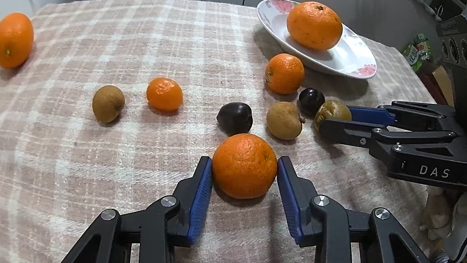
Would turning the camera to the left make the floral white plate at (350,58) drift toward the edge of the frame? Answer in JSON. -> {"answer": "yes"}
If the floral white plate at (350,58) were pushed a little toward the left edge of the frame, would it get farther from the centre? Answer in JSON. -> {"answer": "no"}
